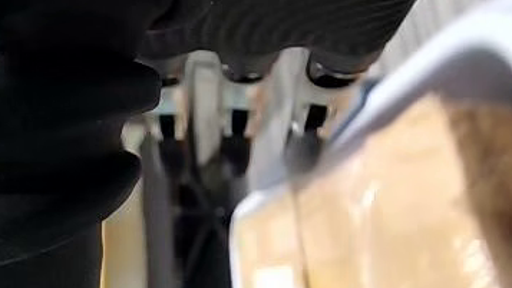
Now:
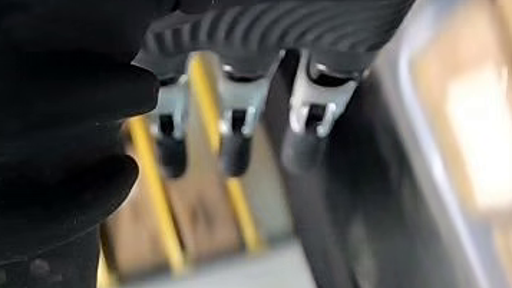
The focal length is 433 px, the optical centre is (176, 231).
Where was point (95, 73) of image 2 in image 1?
on the gripper
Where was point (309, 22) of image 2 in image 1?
on the gripper
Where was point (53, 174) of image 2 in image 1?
on the gripper
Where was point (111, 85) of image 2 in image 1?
on the gripper
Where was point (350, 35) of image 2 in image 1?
on the gripper
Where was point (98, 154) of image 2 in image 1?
on the gripper
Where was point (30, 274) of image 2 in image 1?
on the gripper
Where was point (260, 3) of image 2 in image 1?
on the gripper
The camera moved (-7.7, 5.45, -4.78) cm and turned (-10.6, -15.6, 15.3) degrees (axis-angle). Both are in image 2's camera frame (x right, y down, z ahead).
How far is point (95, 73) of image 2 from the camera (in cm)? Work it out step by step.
Same point in image 1: it moves with the camera, so can't triangulate
Depth by eye ≈ 6.0 cm
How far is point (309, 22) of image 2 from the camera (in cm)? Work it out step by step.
Same point in image 1: it moves with the camera, so can't triangulate
Depth by eye ≈ 8.3 cm
